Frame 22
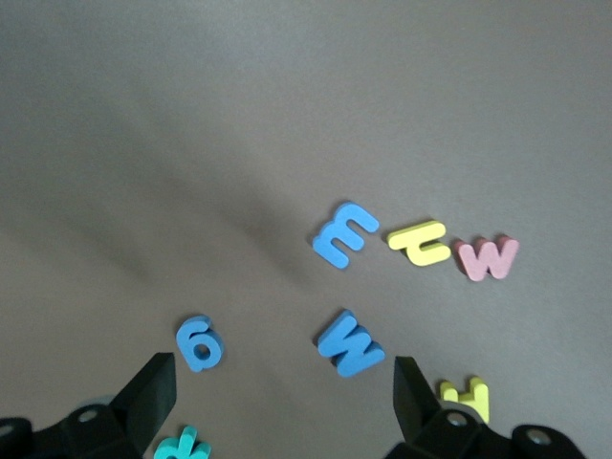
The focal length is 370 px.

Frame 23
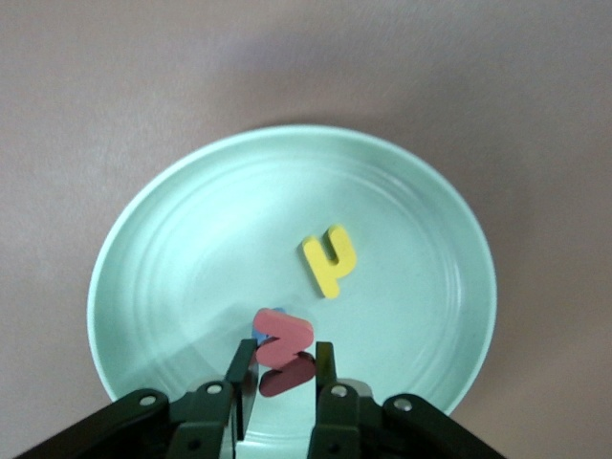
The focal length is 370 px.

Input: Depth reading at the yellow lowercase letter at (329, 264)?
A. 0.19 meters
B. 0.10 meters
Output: A.
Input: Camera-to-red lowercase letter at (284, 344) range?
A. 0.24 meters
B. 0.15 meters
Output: B.
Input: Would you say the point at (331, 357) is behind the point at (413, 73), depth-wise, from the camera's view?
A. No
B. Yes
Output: A.
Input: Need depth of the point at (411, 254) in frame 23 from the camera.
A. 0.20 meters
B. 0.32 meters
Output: A.
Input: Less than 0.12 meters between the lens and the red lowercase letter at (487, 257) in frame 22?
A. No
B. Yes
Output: A.
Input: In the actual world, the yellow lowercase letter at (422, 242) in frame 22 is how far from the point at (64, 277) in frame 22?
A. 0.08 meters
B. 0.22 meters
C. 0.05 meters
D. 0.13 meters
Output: B.
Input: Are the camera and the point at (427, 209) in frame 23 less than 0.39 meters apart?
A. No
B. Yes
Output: B.
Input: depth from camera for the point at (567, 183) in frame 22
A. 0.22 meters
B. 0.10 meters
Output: A.
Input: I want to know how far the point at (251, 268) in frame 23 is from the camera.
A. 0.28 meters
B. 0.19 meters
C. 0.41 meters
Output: B.
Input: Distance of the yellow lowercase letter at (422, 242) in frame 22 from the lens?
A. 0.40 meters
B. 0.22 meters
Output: B.
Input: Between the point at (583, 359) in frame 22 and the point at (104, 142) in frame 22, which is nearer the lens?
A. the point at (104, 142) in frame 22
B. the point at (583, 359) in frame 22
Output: A.
